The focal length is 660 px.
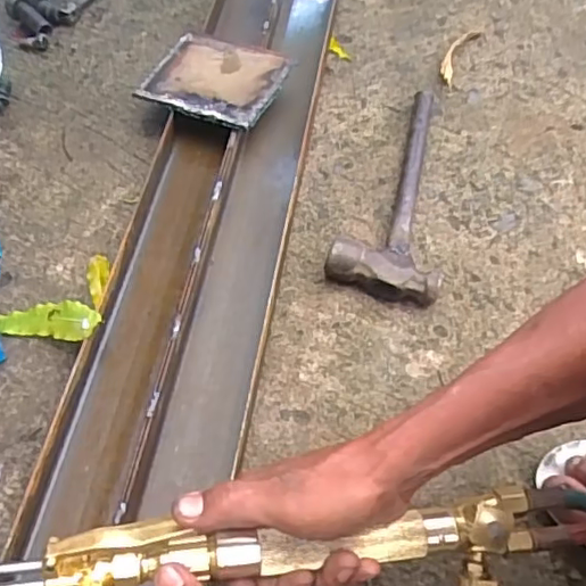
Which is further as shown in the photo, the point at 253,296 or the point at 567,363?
the point at 253,296

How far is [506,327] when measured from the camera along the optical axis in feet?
2.025

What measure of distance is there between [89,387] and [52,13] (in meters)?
0.524

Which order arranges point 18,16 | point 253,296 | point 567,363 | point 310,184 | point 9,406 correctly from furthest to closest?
point 18,16 > point 310,184 > point 253,296 > point 9,406 > point 567,363

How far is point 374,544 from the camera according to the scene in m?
0.406

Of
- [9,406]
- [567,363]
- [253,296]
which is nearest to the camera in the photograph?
[567,363]

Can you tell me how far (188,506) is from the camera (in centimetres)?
37.2

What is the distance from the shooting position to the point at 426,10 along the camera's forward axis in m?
0.813

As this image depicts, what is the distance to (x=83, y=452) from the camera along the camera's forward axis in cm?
53.1

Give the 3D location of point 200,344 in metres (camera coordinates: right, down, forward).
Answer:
(-0.083, 0.045, 0.585)

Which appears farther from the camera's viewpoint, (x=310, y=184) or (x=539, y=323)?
(x=310, y=184)

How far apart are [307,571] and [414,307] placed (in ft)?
0.925

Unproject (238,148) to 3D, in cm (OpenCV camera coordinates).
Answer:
(-5.7, -15.0, 67.4)

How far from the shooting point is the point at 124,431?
1.765 ft

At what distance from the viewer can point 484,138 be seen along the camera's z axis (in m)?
0.719

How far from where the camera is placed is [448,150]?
2.328ft

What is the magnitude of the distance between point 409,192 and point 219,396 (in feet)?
0.889

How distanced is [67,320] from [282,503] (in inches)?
11.41

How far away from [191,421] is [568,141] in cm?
49.6

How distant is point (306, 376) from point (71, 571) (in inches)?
10.20

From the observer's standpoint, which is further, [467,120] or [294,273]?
[467,120]

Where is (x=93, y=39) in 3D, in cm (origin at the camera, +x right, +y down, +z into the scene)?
(-25.2, -32.1, 79.8)

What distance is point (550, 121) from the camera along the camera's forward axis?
73.7 centimetres
